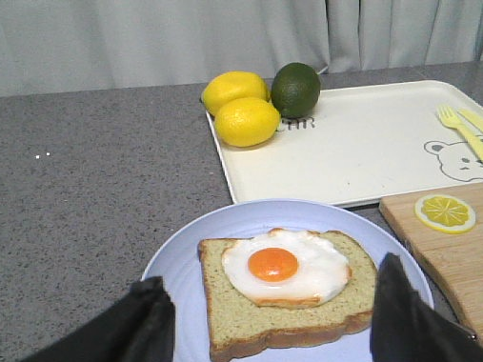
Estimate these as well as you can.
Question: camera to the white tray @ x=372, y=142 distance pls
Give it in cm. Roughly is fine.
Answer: approx. 60 cm

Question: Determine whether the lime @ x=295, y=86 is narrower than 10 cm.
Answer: yep

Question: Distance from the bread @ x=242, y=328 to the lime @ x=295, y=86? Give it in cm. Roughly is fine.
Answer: approx. 36 cm

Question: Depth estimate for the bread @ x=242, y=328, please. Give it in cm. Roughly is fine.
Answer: approx. 34 cm

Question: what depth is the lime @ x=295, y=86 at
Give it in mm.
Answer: approx. 607 mm

